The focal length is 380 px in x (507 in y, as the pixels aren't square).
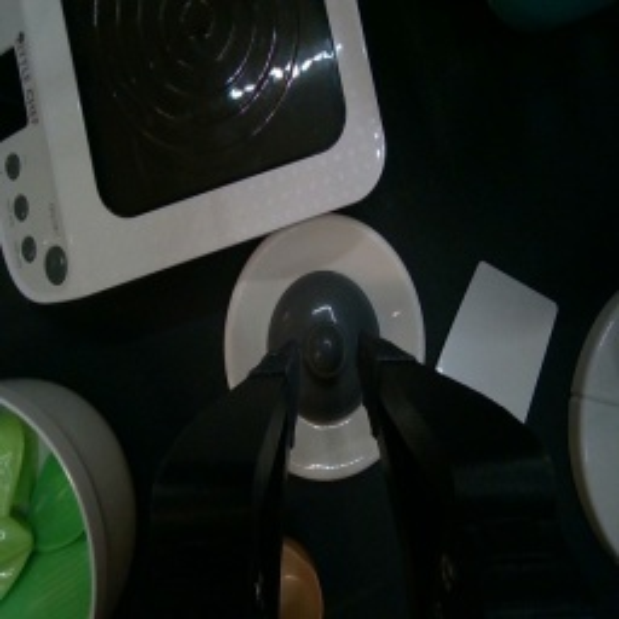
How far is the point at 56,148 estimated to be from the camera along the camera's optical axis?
166mm

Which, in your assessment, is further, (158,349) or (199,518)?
(158,349)

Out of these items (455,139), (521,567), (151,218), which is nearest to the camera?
(521,567)

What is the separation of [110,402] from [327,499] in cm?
11.7

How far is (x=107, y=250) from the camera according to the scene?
16.5 cm

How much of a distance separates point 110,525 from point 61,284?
0.268 feet

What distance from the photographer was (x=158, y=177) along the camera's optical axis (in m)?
0.17

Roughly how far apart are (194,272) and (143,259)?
35 mm

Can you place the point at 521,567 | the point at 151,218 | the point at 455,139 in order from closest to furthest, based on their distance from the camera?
the point at 521,567
the point at 151,218
the point at 455,139

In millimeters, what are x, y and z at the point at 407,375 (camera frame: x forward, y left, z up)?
(106, -27, -14)

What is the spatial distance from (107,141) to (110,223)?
0.03 meters

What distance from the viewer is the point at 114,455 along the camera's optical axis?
7.06 inches

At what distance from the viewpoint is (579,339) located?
19.5 centimetres

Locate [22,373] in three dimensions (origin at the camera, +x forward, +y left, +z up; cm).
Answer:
(19.3, 14.7, -2.4)

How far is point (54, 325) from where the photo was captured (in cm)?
19.4

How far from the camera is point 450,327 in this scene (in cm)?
19.3

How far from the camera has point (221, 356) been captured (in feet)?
0.64

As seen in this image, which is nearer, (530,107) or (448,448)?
(448,448)

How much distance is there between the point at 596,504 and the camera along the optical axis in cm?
18.6

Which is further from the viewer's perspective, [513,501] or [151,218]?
[151,218]

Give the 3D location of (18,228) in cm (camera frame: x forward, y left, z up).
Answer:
(16.8, 13.0, 2.8)

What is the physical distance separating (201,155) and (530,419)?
188mm

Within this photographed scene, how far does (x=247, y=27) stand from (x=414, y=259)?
11.5cm
